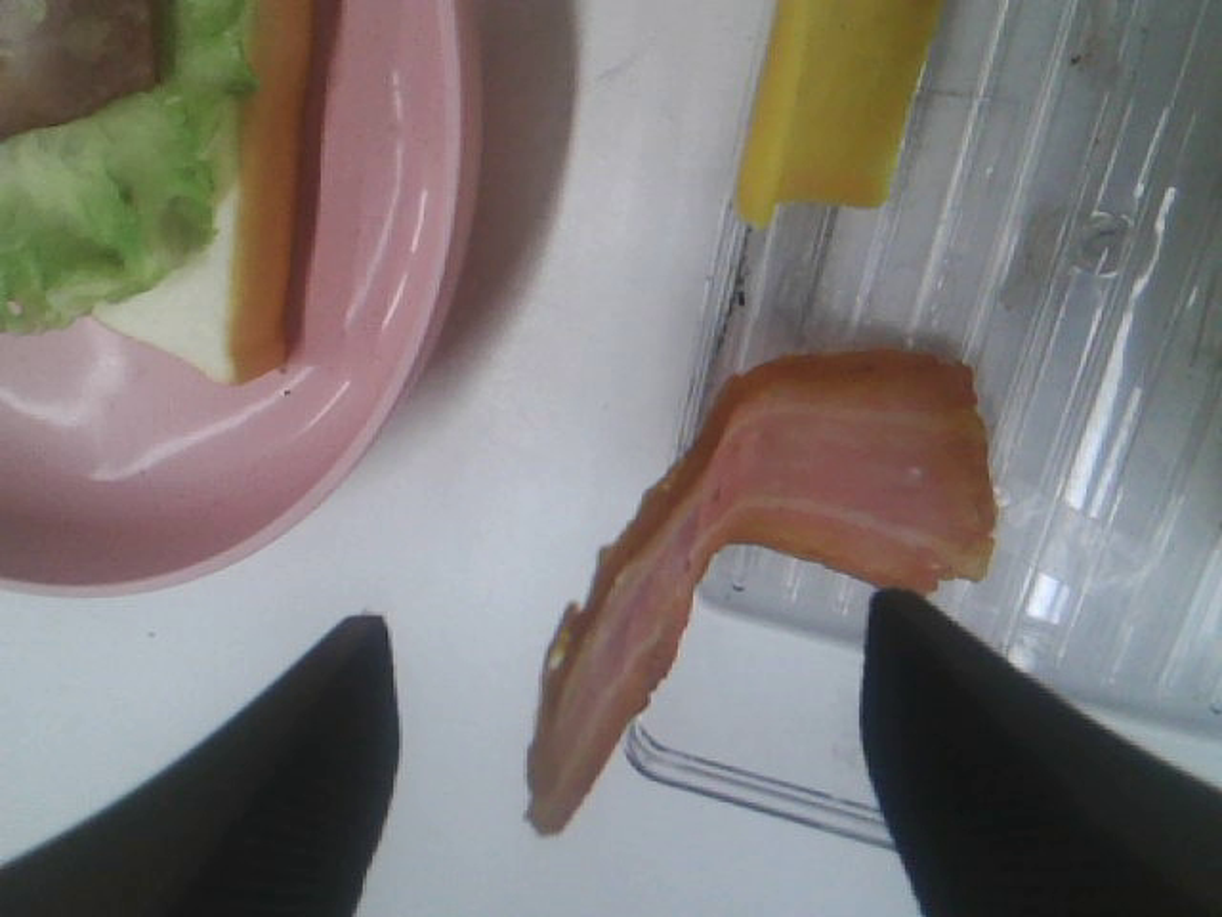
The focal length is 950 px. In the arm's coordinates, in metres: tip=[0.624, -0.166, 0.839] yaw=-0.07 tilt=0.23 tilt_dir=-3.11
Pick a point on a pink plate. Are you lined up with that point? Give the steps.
Pink plate: at (146, 476)
Spot straight below the gripper: (623, 639)
Offset right in the picture ≈ -0.129 m
Offset up in the picture ≈ -0.024 m, ignoring height (the point only appears above the landing spot because of the viewpoint)
Picture right, in the arm's axes = (cos(yaw), sin(yaw)) = (cos(-0.07), sin(-0.07)) = (0.998, -0.070)
Picture up, in the arm's axes = (-sin(yaw), cos(yaw)) = (0.070, 0.998)
Move = offset right × picture right + offset up × picture up = -0.129 × (0.998, -0.070) + (-0.024) × (0.070, 0.998) = (-0.130, -0.015) m
Goal = tip + move = (0.624, -0.166) + (-0.130, -0.015) = (0.494, -0.181) m
Length of the move = √((-0.130)² + (-0.015)²) = 0.131 m
Lined up (within 0.02 m)? 0.131 ≥ 0.02, so no
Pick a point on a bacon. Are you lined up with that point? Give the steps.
Bacon: at (846, 459)
Spot straight below the gripper: (623, 639)
Offset right in the picture ≈ 0.030 m
Offset up in the picture ≈ -0.004 m
Picture right, in the arm's axes = (cos(yaw), sin(yaw)) = (cos(-0.07), sin(-0.07)) = (0.998, -0.070)
Picture up, in the arm's axes = (-sin(yaw), cos(yaw)) = (0.070, 0.998)
Move = offset right × picture right + offset up × picture up = 0.030 × (0.998, -0.070) + (-0.004) × (0.070, 0.998) = (0.030, -0.006) m
Goal = tip + move = (0.624, -0.166) + (0.030, -0.006) = (0.654, -0.172) m
Length of the move = √(0.030² + (-0.006)²) = 0.031 m
Lined up (within 0.02 m)? 0.031 ≥ 0.02, so no
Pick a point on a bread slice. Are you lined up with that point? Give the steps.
Bread slice: at (214, 314)
Spot straight below the gripper: (623, 639)
Offset right in the picture ≈ -0.096 m
Offset up in the picture ≈ 0.021 m
Picture right, in the arm's axes = (cos(yaw), sin(yaw)) = (cos(-0.07), sin(-0.07)) = (0.998, -0.070)
Picture up, in the arm's axes = (-sin(yaw), cos(yaw)) = (0.070, 0.998)
Move = offset right × picture right + offset up × picture up = -0.096 × (0.998, -0.070) + 0.021 × (0.070, 0.998) = (-0.094, 0.028) m
Goal = tip + move = (0.624, -0.166) + (-0.094, 0.028) = (0.530, -0.138) m
Length of the move = √((-0.094)² + 0.028²) = 0.098 m
Lined up (within 0.02 m)? 0.098 ≥ 0.02, so no
